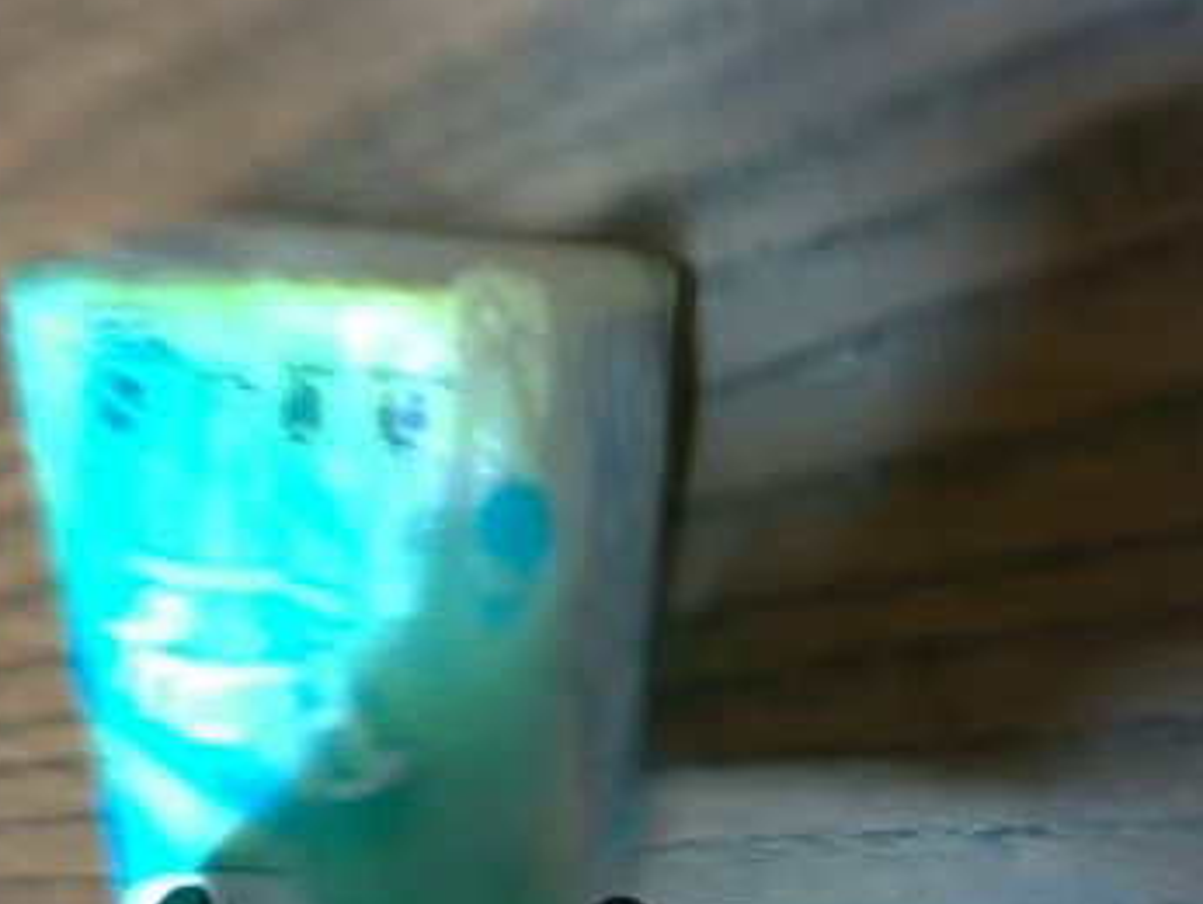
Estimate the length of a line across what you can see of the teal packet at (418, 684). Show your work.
Physical size ≈ 5.0 cm
Edge pixels: (76, 661), (641, 700)
Size in pixels = sqrt((641 - 76)^2 + (700 - 661)^2) = 566 px
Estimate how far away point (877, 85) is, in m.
0.086
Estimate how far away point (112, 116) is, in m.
0.114
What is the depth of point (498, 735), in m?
0.087
